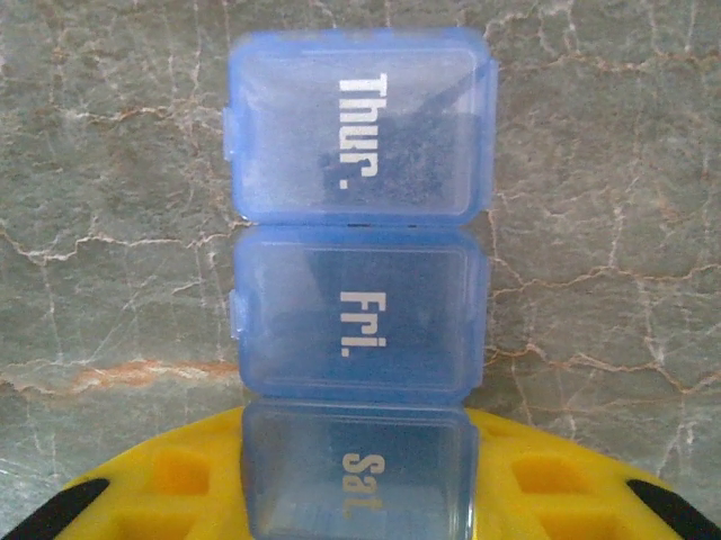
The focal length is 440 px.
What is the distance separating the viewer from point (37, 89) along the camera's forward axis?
0.091 metres

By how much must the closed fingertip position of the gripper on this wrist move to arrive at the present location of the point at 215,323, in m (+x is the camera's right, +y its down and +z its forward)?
(-0.033, -0.023, 0.002)

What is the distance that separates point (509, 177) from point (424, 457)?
5.4 centimetres

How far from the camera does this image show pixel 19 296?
0.322 feet

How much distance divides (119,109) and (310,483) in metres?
0.082

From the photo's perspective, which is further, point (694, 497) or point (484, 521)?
point (694, 497)

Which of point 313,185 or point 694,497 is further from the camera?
point 694,497

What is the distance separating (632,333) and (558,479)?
3.7 cm

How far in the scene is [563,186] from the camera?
0.086m

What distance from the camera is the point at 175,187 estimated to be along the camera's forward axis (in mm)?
92

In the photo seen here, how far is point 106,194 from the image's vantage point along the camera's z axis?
0.093 m

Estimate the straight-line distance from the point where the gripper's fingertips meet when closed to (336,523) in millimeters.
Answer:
23

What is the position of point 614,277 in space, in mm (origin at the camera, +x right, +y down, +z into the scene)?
(50, 2, 88)

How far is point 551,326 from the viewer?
91 millimetres

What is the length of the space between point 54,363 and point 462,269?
0.311ft

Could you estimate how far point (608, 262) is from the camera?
0.288 feet

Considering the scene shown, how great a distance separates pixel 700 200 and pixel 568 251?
26 mm

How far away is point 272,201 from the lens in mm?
69

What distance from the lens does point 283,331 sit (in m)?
0.071

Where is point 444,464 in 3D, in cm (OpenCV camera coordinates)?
(1.3, 3.3, 7.2)

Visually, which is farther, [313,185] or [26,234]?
[26,234]

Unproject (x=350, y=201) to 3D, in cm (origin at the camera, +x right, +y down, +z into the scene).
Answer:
(-0.2, -1.0, 6.7)

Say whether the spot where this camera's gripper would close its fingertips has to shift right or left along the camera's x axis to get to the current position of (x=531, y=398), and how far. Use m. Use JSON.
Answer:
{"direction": "right", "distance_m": 0.035}

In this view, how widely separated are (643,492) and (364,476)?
40 mm
